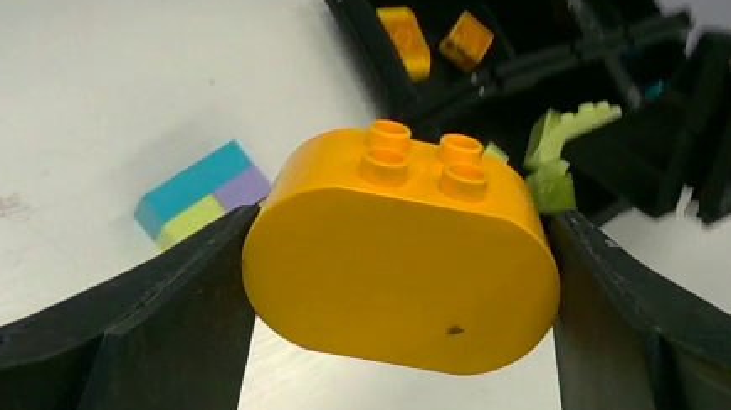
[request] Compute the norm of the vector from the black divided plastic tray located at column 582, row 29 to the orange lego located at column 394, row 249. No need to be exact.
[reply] roughly 424 millimeters
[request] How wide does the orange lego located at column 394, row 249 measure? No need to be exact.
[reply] Just about 57 millimeters.
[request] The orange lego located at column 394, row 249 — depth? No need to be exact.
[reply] I'd say 123 millimeters.
